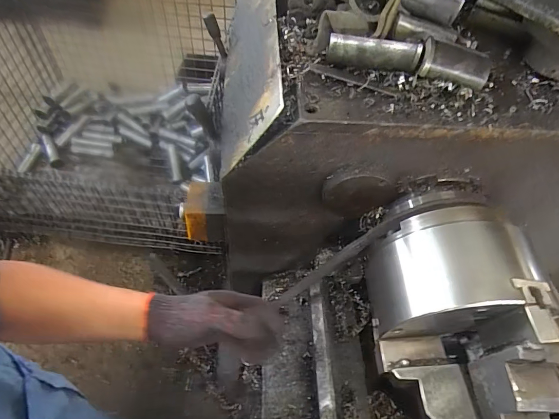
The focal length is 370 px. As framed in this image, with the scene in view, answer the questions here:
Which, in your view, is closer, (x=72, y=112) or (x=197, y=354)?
(x=197, y=354)

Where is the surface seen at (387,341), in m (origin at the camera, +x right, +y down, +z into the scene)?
(0.130, 0.159, 0.446)

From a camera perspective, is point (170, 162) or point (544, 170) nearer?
point (544, 170)

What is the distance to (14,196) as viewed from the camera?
1207 mm

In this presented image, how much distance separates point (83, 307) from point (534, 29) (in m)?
0.648

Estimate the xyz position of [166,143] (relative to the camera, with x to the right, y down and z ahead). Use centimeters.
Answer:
(-51.8, -30.2, 169.5)

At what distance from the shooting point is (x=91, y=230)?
1338mm

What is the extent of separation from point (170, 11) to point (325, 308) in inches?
54.49

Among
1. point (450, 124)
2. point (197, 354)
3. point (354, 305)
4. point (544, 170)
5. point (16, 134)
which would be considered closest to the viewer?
point (450, 124)

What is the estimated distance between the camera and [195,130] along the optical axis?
5.514 ft

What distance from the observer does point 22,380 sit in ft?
0.877

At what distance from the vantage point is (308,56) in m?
0.457

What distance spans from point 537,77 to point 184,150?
1.433 metres

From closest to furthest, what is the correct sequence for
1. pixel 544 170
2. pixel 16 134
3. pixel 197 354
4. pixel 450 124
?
pixel 450 124 → pixel 544 170 → pixel 197 354 → pixel 16 134

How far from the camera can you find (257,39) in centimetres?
53.2

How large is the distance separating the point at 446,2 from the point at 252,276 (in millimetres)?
539

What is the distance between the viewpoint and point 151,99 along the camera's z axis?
168.0 cm

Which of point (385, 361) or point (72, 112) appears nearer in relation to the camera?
point (385, 361)

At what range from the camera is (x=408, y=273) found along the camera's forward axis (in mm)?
423

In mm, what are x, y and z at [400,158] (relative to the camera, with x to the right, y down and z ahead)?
(150, -63, 459)

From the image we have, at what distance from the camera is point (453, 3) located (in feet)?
1.623

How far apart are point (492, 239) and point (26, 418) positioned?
0.445 meters

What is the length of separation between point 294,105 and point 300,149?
0.180ft
